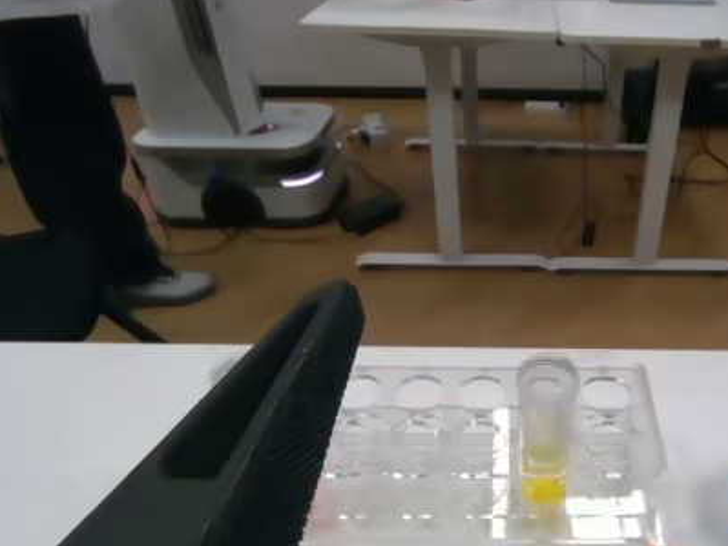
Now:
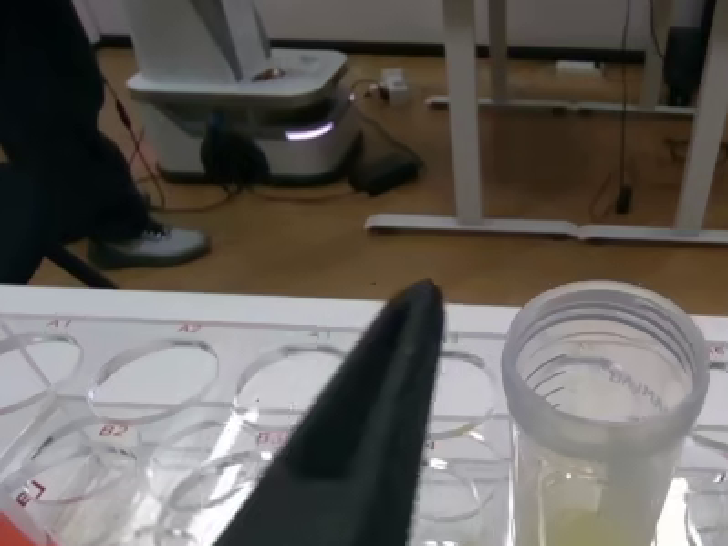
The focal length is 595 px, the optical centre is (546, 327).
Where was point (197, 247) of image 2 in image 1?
[206, 287]
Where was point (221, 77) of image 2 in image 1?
[221, 132]
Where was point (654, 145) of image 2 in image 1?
[614, 180]
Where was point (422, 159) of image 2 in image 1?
[403, 199]
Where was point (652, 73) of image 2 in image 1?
[611, 112]
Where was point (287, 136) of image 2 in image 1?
[281, 183]
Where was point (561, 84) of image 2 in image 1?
[529, 124]
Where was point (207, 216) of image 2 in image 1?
[209, 257]
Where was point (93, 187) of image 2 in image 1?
[114, 238]
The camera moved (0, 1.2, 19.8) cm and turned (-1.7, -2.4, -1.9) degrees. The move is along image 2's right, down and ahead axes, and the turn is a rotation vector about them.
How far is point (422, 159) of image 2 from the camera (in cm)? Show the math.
Same point in image 1: (403, 199)
Lens distortion: small
Corrected for the turn = (403, 199) rotated by (1.7, 2.4, 1.9) degrees = (433, 177)
Disparity in y = 177 − 159 = 18 px
Pixels from centre = 177 − 327 = -150 px
Depth = (focal length × move down − pixels from centre × move ahead) ÷ disparity = (595 × 1.2 − (-150) × 19.8) ÷ 18 = (714 − (-2970)) ÷ 18 = 3684 ÷ 18 = 204.7 cm
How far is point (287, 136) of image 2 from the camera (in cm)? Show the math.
Same point in image 1: (281, 183)
Lens distortion: small
Corrected for the turn = (281, 183) rotated by (1.7, 2.4, 1.9) degrees = (314, 159)
Disparity in x = 314 − 287 = 27 px
Pixels from centre = 314 − 546 = -232 px
Depth = (focal length × move right − pixels from centre × move ahead) ÷ disparity = (595 × 0 − (-232) × 19.8) ÷ 27 = (0 − (-4593.6)) ÷ 27 = 4593.6 ÷ 27 = 170.1 cm
